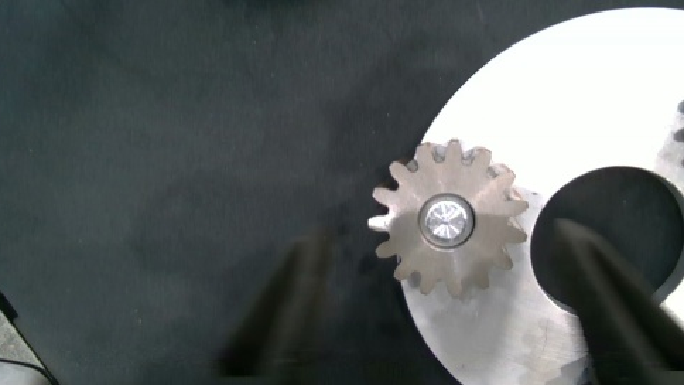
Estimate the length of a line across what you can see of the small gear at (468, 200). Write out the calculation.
Physical size ~ 4.0 cm
Opposite edges: (399, 257), (508, 169)
Apparent size = sqrt((508 - 399)**2 + (257 - 169)**2) = 140 px
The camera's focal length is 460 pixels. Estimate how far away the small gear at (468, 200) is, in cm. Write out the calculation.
Distance = focal length * physical size / apparent size = 460 * 4.0 / 140 = 13.1 cm
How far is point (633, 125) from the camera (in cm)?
13.5
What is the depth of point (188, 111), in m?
0.15
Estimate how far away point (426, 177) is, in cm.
13.0
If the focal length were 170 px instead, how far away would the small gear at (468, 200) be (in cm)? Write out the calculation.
Distance = focal length * physical size / apparent size = 170 * 4.0 / 140 = 4.9 cm
